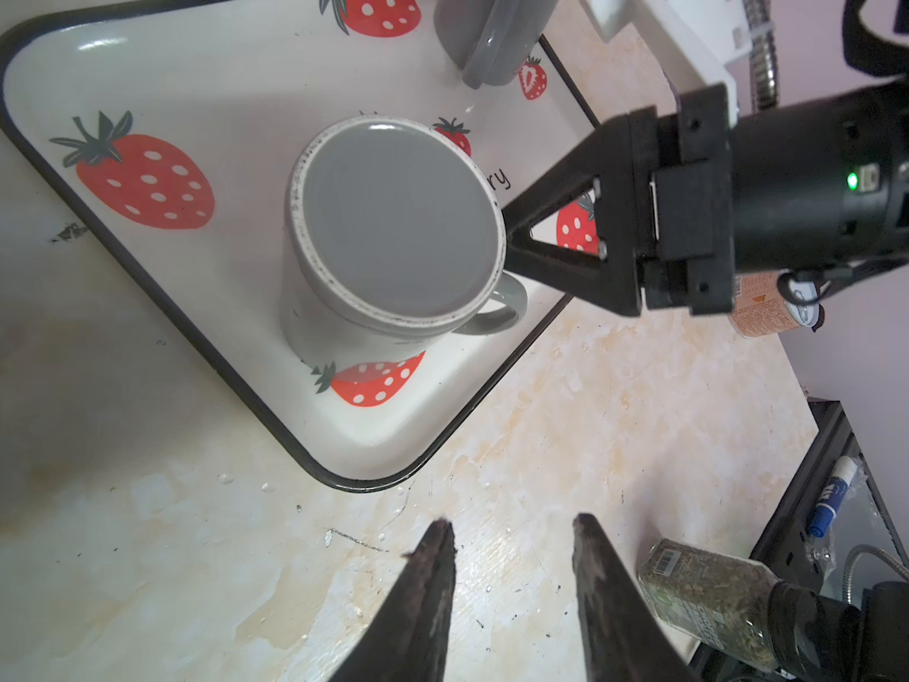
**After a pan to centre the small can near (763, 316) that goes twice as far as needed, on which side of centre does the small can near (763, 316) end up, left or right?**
left

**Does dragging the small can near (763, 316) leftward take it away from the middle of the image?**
no

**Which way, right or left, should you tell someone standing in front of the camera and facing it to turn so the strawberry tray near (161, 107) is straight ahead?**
right

